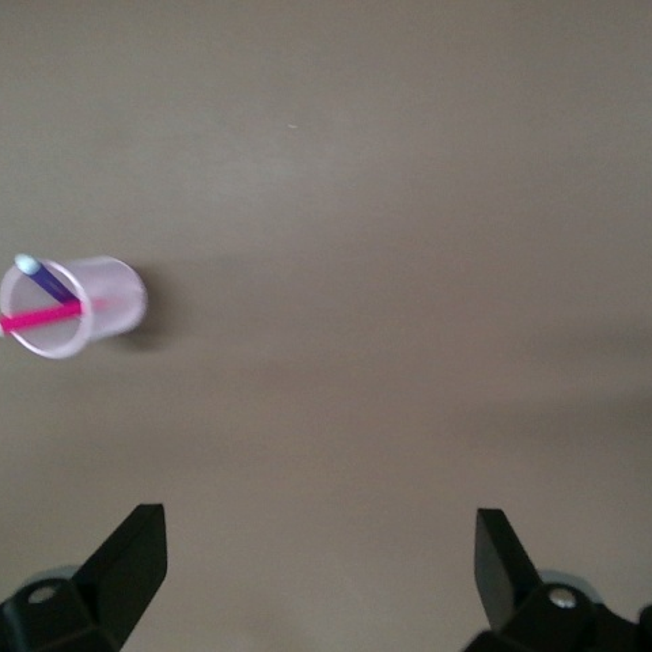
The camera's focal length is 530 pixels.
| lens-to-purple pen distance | 457mm. |
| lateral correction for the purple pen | Left. |
